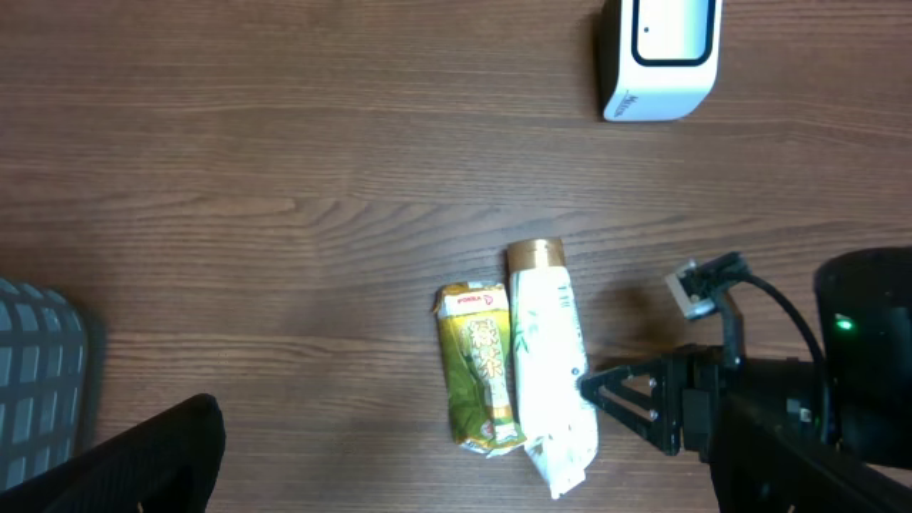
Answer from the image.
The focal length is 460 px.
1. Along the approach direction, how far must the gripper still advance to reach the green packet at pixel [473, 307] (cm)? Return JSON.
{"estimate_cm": 24.7}
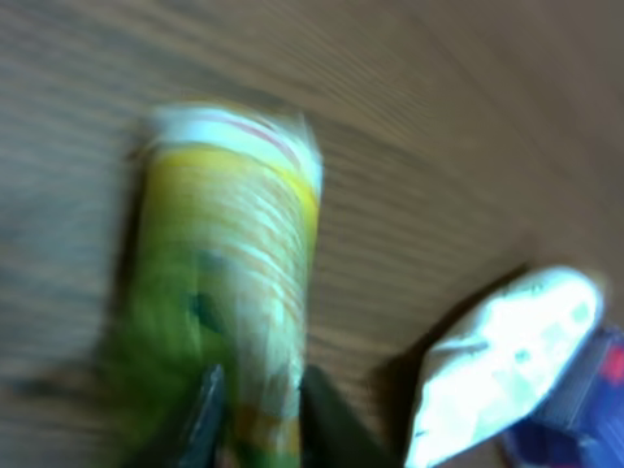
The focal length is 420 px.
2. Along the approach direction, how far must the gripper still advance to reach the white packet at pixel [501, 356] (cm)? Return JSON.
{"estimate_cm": 10.8}
